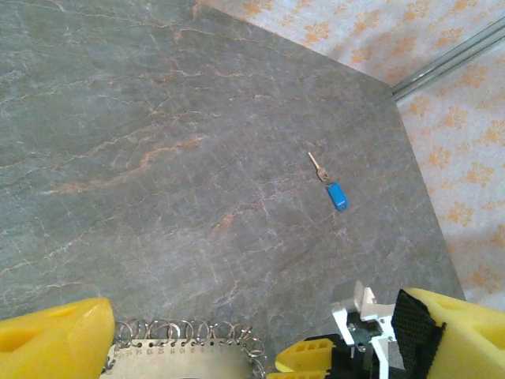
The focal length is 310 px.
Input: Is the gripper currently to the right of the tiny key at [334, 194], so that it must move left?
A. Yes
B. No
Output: B
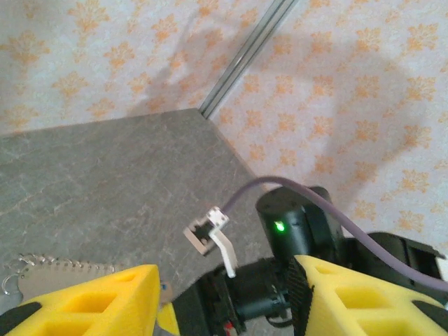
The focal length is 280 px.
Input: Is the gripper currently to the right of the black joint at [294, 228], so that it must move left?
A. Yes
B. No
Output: B
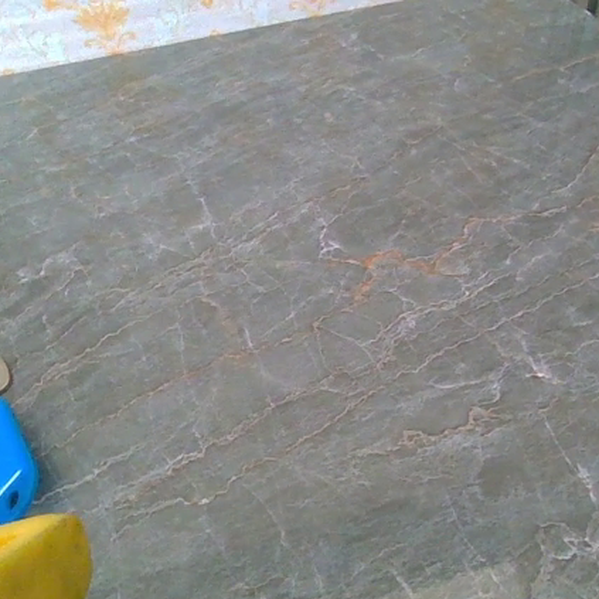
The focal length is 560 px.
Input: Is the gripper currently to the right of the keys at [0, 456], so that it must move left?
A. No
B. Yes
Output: B
